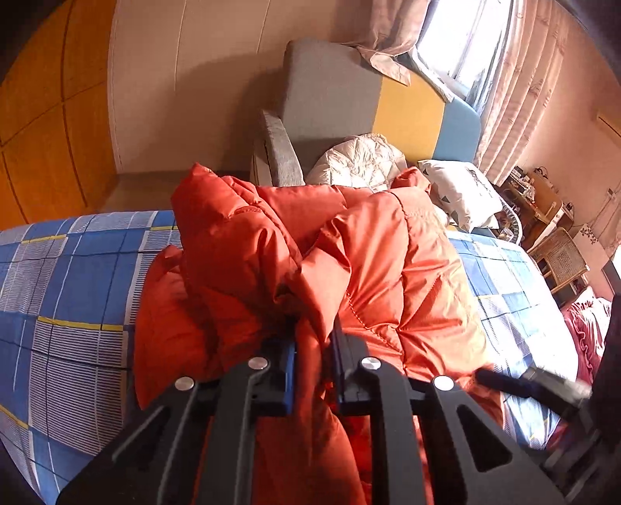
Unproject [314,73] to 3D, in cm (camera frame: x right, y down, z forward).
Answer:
(1.9, -67.5, 67.2)

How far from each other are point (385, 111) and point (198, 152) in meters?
0.937

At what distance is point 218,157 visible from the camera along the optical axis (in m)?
1.130

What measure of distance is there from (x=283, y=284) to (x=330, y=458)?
0.077 m

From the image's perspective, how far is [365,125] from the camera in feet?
2.721

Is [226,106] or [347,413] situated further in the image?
[226,106]

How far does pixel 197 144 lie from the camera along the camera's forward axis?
1044 millimetres

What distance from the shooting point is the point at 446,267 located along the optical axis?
0.150m

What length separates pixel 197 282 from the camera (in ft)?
0.390

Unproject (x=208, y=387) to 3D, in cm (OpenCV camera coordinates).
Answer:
(-3.5, 4.4, 6.8)

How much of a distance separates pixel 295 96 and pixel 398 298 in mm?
847

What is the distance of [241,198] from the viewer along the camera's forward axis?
0.405 ft

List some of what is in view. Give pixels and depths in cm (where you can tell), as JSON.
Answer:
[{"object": "cream quilted jacket", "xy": [357, 159], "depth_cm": 71.8}, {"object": "orange puffer jacket", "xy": [380, 256], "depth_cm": 12.9}, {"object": "blue checked bedspread", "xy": [73, 280]}, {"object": "white pillow", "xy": [462, 194], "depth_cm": 72.0}]

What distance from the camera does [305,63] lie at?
645 millimetres

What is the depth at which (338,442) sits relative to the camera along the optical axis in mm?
73

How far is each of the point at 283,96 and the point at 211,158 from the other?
0.600 m

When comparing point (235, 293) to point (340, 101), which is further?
point (340, 101)

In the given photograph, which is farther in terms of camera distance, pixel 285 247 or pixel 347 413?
pixel 285 247
